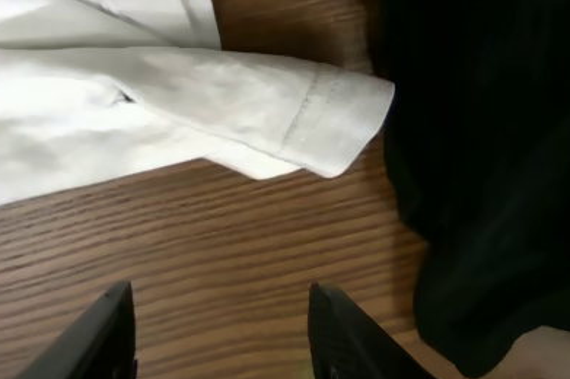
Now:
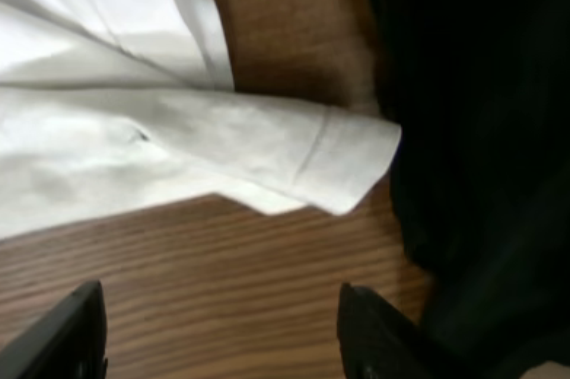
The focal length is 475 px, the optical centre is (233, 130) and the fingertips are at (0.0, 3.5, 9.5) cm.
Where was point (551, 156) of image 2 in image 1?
[549, 112]
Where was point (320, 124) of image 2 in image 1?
[310, 81]
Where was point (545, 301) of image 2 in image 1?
[541, 262]
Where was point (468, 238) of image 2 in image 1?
[464, 200]
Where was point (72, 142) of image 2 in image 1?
[52, 105]
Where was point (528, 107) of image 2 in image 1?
[526, 59]
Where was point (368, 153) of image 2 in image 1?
[360, 112]
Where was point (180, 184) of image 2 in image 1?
[166, 149]
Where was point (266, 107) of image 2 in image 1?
[253, 63]
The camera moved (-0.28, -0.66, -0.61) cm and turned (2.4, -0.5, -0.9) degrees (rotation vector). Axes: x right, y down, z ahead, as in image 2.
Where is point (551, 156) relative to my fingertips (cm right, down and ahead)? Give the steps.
Same point in image 1: (549, 112)
Lens distortion: small
With the camera's turn undone = (549, 112) rotated by (-2.4, 0.5, 0.9) degrees = (555, 137)
Shift in y = 137 − 156 = -19 px
Pixels from centre = 137 − 130 = 7 px
Depth = (focal length × move down − pixels from centre × move ahead) ÷ shift = (475 × (-0.66) − 7 × (-0.61)) ÷ (-19) = (-313.5 − (-4.27)) ÷ (-19) = -309.23 ÷ (-19) = 16.3 cm
Right of the camera ≈ 11.1 cm
Down from the camera ≈ 0.9 cm
From the fingertips = (right, down, depth) − fingertips = (11.1, 0.9, 16.3) − (0.0, 3.5, 9.5) = (11.1, -2.6, 6.8) cm
Is that point where the fingertips would close? no
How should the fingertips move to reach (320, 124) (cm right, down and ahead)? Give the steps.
Same point in image 1: (310, 81)
Lens distortion: small
With the camera's turn undone = (310, 81) rotated by (-2.4, 0.5, 0.9) degrees = (315, 102)
Shift in y = 102 − 124 = -22 px
Pixels from centre = 102 − 130 = -28 px
Depth = (focal length × move down − pixels from centre × move ahead) ÷ shift = (475 × (-0.66) − (-28) × (-0.61)) ÷ (-22) = (-313.5 − 17.08) ÷ (-22) = -330.58 ÷ (-22) = 15.0 cm
Right of the camera = (x − centre x) × depth ÷ focal length = (320 − 233) × 15.0 ÷ 475 = 2.7 cm
Down from the camera = (y − centre y) × depth ÷ focal length = (124 − 130) × 15.0 ÷ 475 = -0.2 cm
From the fingertips = (right, down, depth) − fingertips = (2.7, -0.2, 15.0) − (0.0, 3.5, 9.5) = (2.7, -3.7, 5.5) cm
Is that point where the fingertips would close? no
